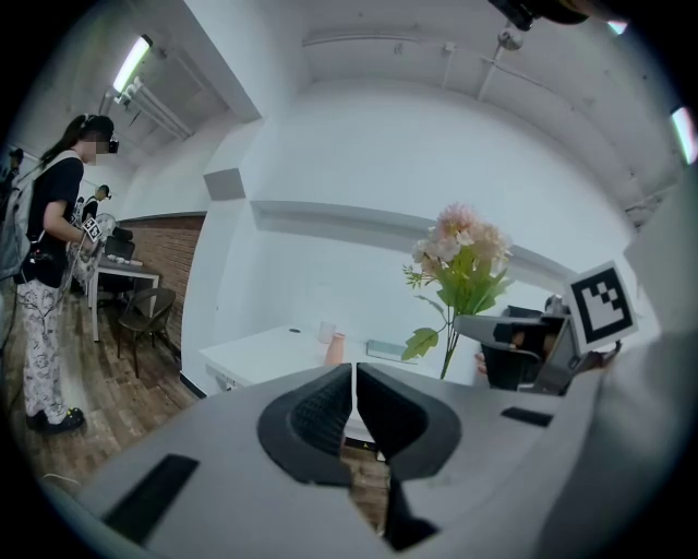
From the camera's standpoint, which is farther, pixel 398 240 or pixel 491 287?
pixel 398 240

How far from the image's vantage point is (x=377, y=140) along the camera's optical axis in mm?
876

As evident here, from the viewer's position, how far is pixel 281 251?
3.429ft

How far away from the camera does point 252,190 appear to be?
0.943 metres

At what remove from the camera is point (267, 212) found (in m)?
1.106

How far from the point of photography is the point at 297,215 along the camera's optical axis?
1.060 meters

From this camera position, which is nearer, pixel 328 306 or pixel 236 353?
pixel 236 353

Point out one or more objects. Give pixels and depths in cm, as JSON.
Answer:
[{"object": "vase", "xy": [336, 351], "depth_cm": 50.0}, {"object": "flowers", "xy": [461, 257], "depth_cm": 18.1}]

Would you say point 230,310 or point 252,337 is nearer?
point 252,337

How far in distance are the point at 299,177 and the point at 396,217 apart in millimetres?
653

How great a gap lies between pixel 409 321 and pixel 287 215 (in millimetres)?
1054

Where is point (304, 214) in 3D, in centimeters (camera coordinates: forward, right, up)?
(105.1, -30.7, 43.9)

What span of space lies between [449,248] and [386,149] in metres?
1.032

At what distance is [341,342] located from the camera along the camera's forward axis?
0.514 metres

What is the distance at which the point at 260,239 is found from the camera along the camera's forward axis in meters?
1.085

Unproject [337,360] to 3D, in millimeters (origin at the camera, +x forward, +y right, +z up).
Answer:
(494, -40, -261)

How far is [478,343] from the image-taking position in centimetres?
80.9

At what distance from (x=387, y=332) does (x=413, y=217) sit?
0.645 meters
